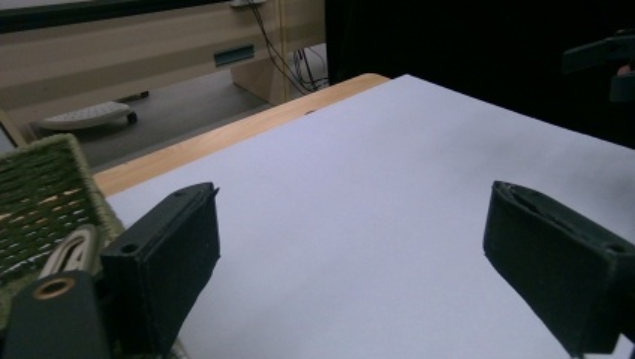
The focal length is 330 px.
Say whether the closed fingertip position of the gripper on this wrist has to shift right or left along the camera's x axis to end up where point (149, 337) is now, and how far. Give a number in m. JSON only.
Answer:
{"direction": "left", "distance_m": 0.043}

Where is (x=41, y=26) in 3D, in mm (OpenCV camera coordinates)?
(-693, -385, 809)

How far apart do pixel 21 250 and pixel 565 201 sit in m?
0.590

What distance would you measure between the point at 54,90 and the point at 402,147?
1.290m

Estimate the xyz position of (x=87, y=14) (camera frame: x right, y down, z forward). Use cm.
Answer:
(-61.4, -44.2, 85.9)

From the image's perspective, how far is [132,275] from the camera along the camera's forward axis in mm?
60

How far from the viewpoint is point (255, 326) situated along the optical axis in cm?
27.5

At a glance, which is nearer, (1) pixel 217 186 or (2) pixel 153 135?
(1) pixel 217 186

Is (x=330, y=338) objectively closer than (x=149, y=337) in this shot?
No

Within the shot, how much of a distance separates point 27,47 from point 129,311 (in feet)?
4.688

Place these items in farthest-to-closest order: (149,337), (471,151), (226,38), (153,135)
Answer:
(153,135)
(226,38)
(471,151)
(149,337)

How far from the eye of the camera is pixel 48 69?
44.07 inches

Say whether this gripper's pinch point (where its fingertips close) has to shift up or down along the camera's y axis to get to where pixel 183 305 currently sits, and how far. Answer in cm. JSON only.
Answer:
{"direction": "down", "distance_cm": 2.2}

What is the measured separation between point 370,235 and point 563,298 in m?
0.287

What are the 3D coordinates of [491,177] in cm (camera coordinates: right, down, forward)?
(23.4, -0.3, 43.4)

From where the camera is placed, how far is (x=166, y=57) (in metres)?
1.352

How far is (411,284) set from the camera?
307mm

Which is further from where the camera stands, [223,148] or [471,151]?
[223,148]

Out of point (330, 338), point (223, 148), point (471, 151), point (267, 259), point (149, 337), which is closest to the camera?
point (149, 337)

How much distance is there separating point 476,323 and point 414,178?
7.83 inches

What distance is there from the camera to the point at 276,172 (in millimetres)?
442

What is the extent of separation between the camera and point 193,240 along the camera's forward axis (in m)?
0.079

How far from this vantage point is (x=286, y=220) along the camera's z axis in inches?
14.65

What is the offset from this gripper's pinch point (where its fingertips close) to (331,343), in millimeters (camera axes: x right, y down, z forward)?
(2, 126, 150)

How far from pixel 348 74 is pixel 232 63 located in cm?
55.6

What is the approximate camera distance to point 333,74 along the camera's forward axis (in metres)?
1.596

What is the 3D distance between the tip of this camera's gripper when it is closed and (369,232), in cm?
25.4
